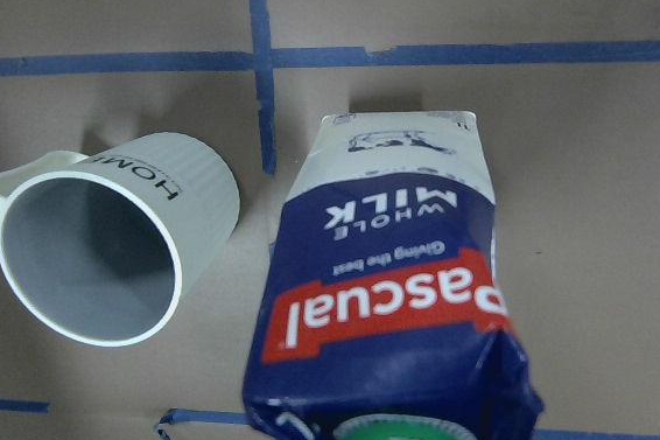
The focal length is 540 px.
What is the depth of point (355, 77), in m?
0.285
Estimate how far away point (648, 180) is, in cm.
28.6
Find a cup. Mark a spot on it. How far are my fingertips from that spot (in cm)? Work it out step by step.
Where the fingertips would meet: at (387, 414), depth ≈ 16.0 cm
Cup: at (107, 236), depth ≈ 29.6 cm
Ahead = object depth - fingertip depth = 29.6 - 16.0 = 13.6 cm
Right of the fingertips ≈ -14.2 cm
Down from the fingertips ≈ -4.8 cm
Straight-line distance = sqrt(ahead^2 + right^2 + down^2) = sqrt(13.6^2 + (-14.2)^2 + (-4.8)^2) = 20.2 cm
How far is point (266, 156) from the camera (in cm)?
30.6
